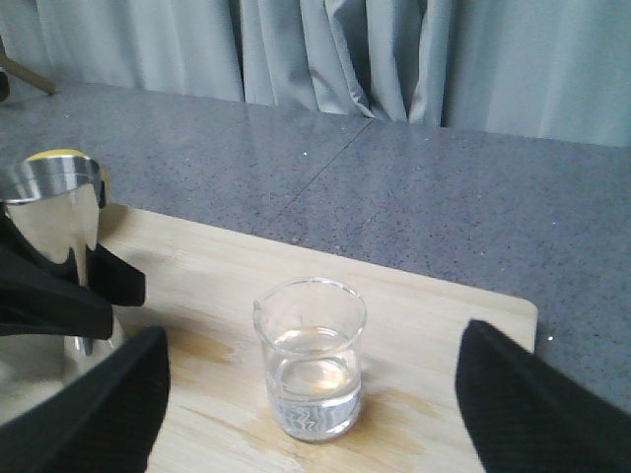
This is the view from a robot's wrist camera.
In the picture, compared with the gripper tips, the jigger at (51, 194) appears higher.
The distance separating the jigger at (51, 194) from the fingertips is 6 inches.
